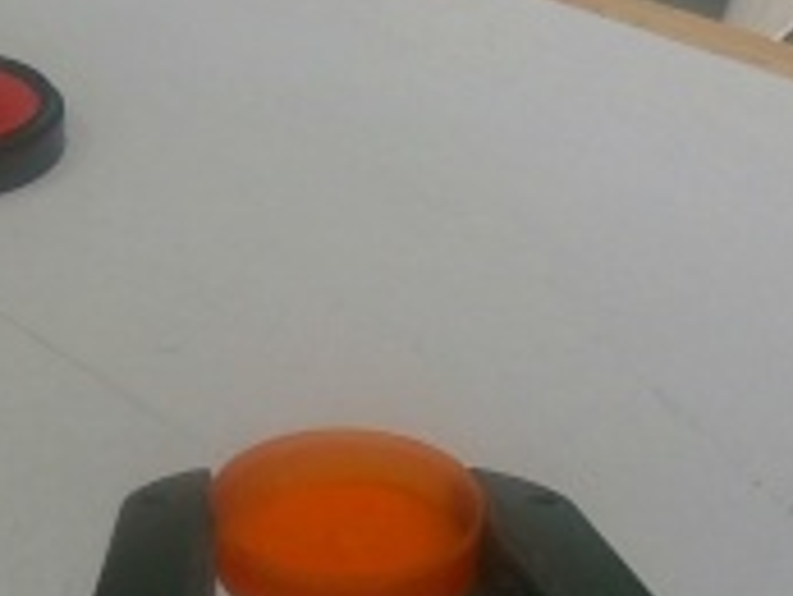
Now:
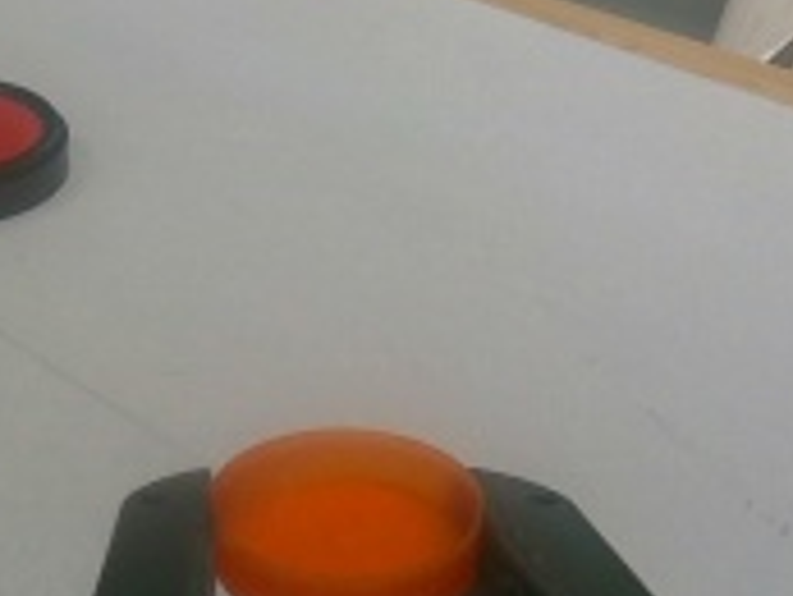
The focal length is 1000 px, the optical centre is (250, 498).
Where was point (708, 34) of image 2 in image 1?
[718, 11]
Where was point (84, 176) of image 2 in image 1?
[81, 151]
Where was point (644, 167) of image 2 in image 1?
[651, 143]
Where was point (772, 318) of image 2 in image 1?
[780, 297]
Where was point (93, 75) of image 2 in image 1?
[92, 49]
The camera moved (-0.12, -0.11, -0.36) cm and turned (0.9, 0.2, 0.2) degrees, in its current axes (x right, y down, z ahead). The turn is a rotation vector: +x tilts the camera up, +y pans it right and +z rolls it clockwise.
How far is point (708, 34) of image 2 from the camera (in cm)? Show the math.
Match in image 1: (718, 11)
Lens distortion: small
Corrected for the turn = (718, 11) rotated by (-0.9, -0.2, -0.2) degrees = (709, 29)
Parallax in y = 29 - 34 = -5 px, too small to triangulate
Depth by eye ≈ 146.0 cm
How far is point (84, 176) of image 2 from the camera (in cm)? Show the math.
Match in image 1: (81, 151)
Lens distortion: small
Corrected for the turn = (81, 151) rotated by (-0.9, -0.2, -0.2) degrees = (77, 169)
Parallax in x = 77 - 84 = -7 px, too small to triangulate
Depth by eye ≈ 29.6 cm
